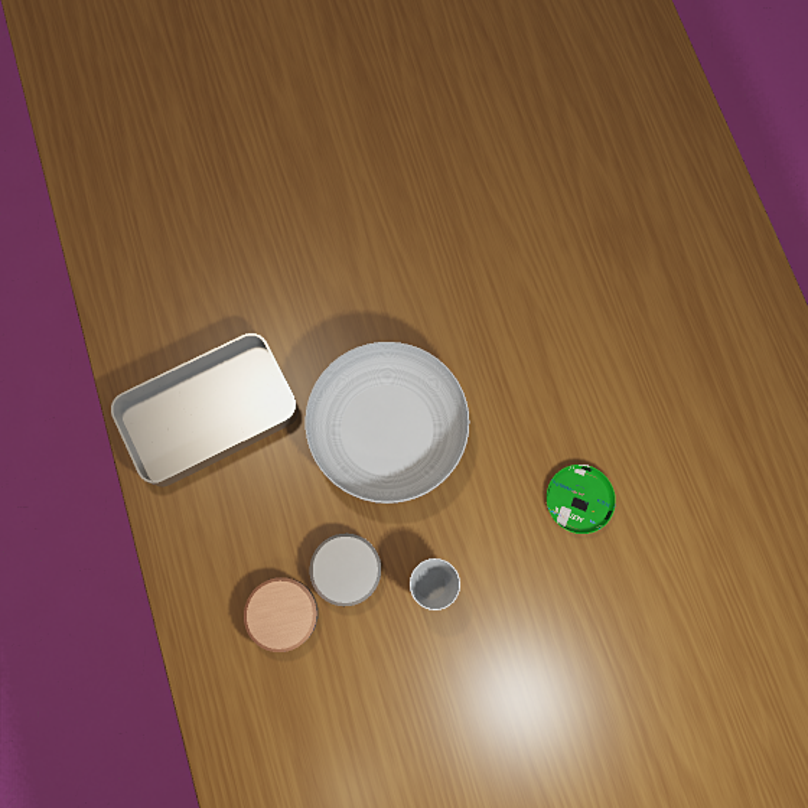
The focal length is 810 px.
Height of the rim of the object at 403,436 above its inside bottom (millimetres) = 59 mm
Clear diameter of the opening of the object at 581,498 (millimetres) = 84 mm
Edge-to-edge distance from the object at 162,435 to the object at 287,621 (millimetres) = 163 mm
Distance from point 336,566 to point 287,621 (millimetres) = 84 mm
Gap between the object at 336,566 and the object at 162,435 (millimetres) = 151 mm
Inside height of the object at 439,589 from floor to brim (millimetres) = 83 mm
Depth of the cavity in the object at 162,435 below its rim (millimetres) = 36 mm
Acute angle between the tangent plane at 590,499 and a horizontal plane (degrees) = 0 deg
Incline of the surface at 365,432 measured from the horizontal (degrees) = 0 deg
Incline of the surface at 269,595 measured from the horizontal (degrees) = 0 deg
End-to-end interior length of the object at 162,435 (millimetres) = 202 mm
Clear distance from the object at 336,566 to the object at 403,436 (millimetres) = 45 mm
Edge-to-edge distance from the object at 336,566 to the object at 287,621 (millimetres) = 6 mm
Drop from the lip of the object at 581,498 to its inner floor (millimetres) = 12 mm
